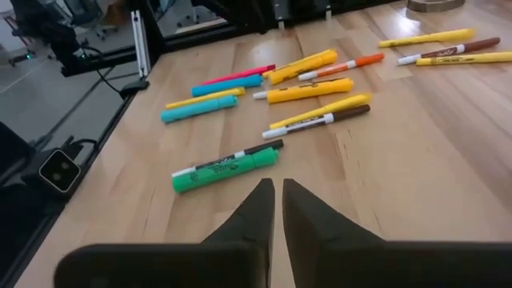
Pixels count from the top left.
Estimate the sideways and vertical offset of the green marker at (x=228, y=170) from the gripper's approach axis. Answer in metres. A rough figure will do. left 0.04 metres; down 0.07 metres
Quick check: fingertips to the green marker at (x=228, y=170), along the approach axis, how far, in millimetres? approx. 165 millimetres
